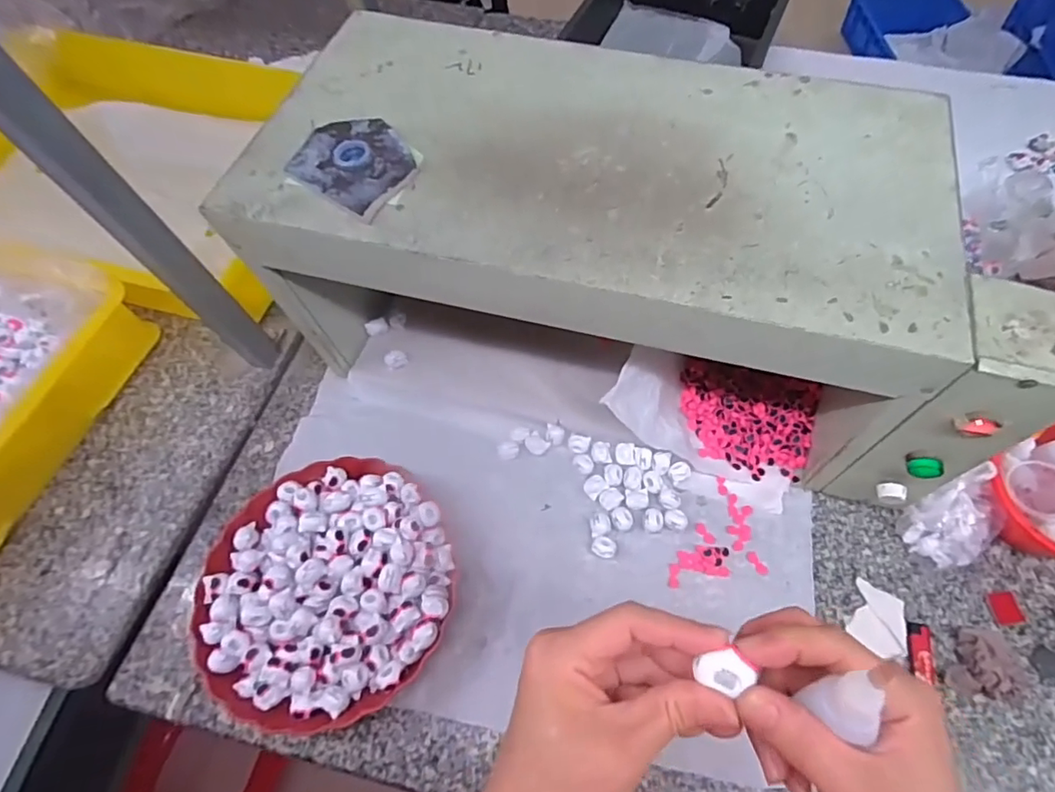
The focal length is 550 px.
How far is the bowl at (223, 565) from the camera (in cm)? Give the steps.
Edge pixels: (317, 461), (317, 734)
Actual size ~ 27.0 cm
Apparent size = 734 - 461 = 273 px
Distance from the camera = focal length * actual size / apparent size = 550 * 27.0 / 273 = 54.4 cm
